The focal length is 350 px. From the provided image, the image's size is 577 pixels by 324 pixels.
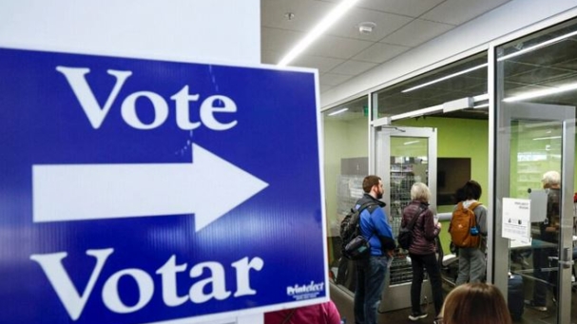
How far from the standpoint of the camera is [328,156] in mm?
6667

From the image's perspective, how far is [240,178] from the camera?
2.45 ft

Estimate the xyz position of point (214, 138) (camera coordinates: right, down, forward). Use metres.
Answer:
(-0.15, -0.05, 0.73)

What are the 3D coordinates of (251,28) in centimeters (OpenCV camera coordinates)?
(-9, -32, 85)

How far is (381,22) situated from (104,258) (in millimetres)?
2964

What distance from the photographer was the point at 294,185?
0.78m

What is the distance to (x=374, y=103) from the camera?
4505 mm

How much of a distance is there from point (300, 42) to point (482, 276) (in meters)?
3.03

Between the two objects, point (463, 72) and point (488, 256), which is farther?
point (463, 72)

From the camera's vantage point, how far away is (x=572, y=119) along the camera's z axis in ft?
9.13

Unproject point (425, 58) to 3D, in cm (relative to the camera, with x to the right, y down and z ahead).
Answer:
(137, -103, 354)

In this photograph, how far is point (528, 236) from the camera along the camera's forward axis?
8.41 feet

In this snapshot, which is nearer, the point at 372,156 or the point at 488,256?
the point at 488,256

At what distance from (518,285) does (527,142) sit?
1247mm

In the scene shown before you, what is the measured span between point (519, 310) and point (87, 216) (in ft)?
11.7

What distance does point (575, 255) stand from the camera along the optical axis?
13.6ft

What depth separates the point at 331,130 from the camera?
658 cm

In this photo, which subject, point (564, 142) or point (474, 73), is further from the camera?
point (474, 73)

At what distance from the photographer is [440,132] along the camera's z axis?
7175 mm

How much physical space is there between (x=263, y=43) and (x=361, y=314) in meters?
2.88

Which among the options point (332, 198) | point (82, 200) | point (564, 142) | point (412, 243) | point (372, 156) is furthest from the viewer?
point (332, 198)

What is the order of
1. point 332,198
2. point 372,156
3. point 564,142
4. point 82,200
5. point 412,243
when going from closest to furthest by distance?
point 82,200 < point 564,142 < point 412,243 < point 372,156 < point 332,198

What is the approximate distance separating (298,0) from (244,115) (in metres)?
2.19
